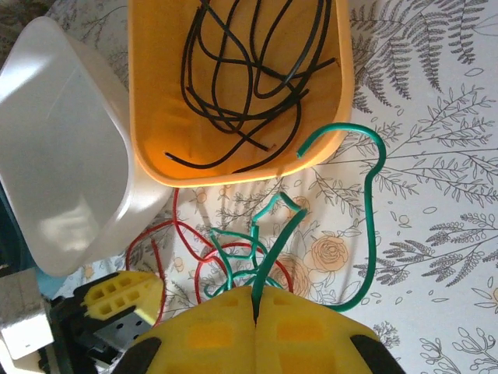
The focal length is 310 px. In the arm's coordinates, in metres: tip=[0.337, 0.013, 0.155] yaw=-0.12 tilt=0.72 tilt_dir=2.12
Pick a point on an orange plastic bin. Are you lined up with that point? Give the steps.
Orange plastic bin: pixel (165, 125)
Where the gripper would land if it went straight down: (347, 253)
Gap right in the picture ≈ -0.134 m
Gap up in the picture ≈ 0.105 m
Picture right, in the arm's axes = (cos(yaw), sin(yaw)) = (cos(-0.12), sin(-0.12)) = (0.993, -0.120)
Picture up, in the arm's axes = (-sin(yaw), cos(yaw)) = (0.120, 0.993)
Move = gap right × picture right + gap up × picture up = -0.134 × (0.993, -0.120) + 0.105 × (0.120, 0.993) = (-0.120, 0.120) m
New position = tip + move = (0.337, 0.013) + (-0.120, 0.120) = (0.217, 0.133) m
Distance to move = √((-0.120)² + 0.120²) = 0.170 m
Lined up (within 0.02 m)? 0.170 ≥ 0.02, so no
